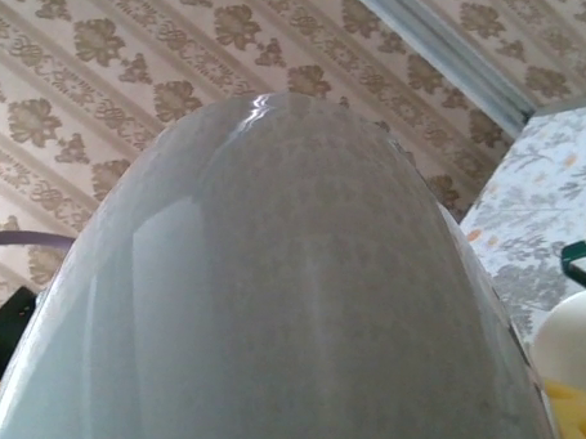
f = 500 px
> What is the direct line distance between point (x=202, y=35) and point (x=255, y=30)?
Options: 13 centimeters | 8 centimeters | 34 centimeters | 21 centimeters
8 centimeters
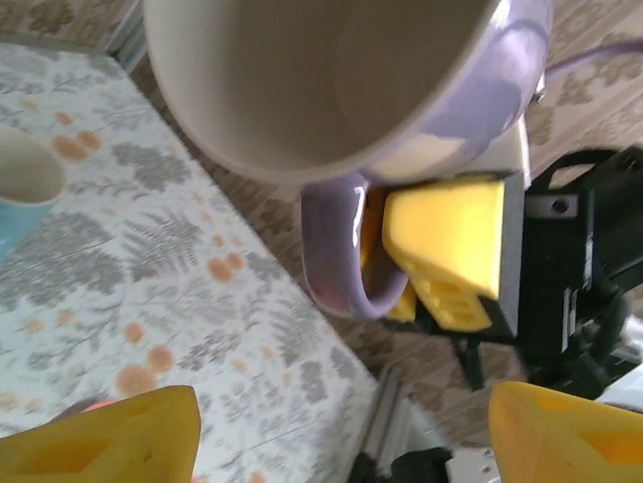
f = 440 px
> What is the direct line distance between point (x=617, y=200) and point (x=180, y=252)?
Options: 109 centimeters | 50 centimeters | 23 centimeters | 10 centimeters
50 centimeters
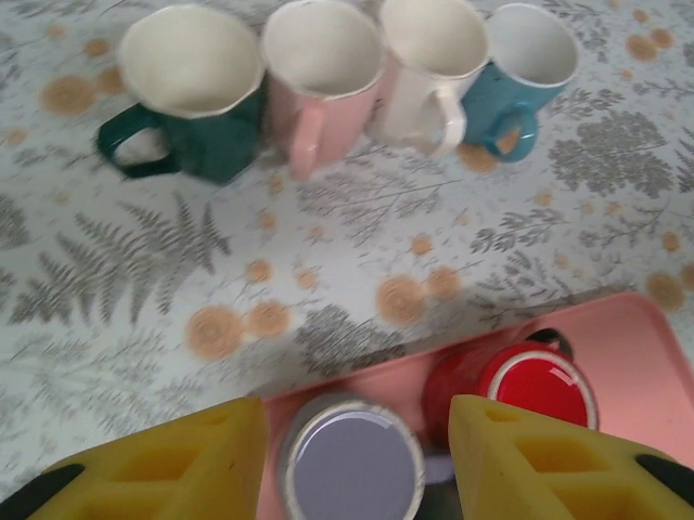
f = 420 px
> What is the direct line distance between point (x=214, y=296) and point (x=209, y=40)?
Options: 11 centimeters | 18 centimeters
18 centimeters
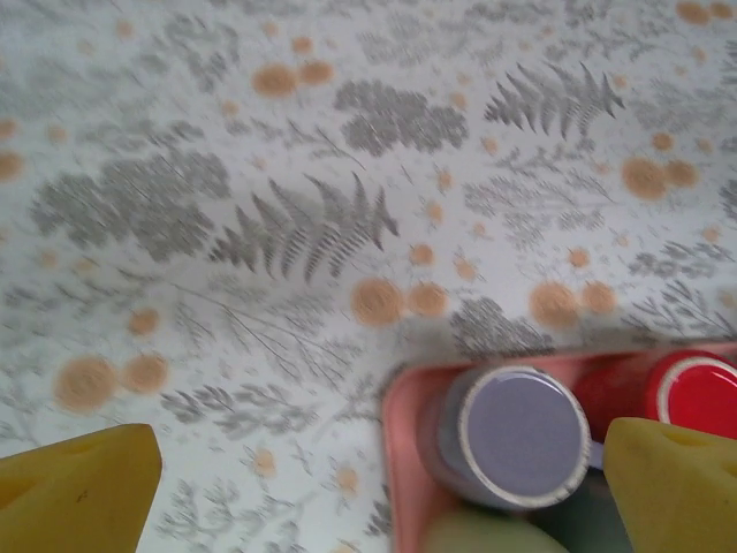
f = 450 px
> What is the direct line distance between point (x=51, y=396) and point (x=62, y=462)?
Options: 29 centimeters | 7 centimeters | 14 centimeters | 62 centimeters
29 centimeters
